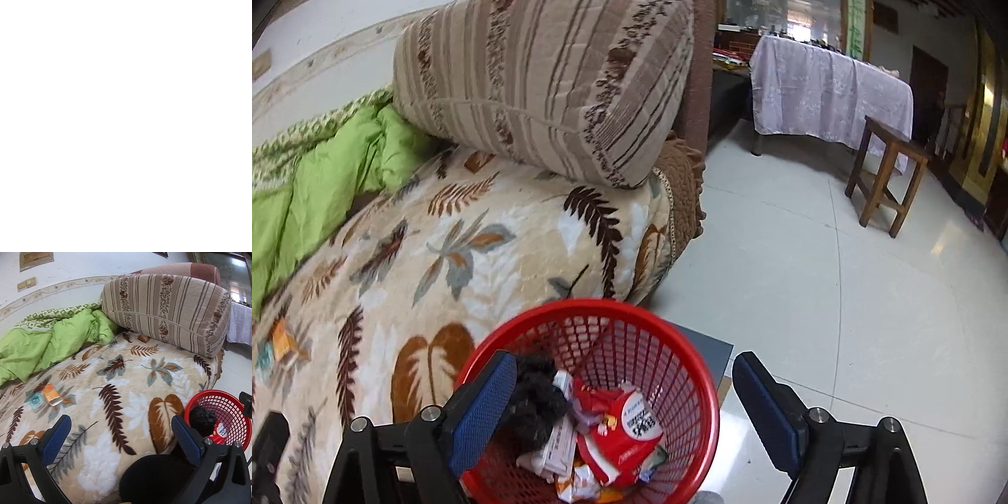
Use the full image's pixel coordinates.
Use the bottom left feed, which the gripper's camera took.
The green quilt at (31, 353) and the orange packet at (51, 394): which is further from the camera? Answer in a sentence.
Of the green quilt at (31, 353) and the orange packet at (51, 394), the one with the larger depth is the green quilt.

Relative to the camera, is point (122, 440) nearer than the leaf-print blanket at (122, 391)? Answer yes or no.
yes

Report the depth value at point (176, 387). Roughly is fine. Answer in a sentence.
The range from the camera to point (176, 387) is 0.33 metres.

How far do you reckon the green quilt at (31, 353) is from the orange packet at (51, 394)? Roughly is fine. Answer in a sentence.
The vector from the green quilt at (31, 353) to the orange packet at (51, 394) has a length of 0.37 metres.

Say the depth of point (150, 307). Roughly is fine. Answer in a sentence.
The distance from the camera to point (150, 307) is 0.51 metres.

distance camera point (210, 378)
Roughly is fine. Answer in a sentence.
Point (210, 378) is at a depth of 0.39 metres.

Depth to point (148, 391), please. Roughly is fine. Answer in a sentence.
Point (148, 391) is at a depth of 0.33 metres.

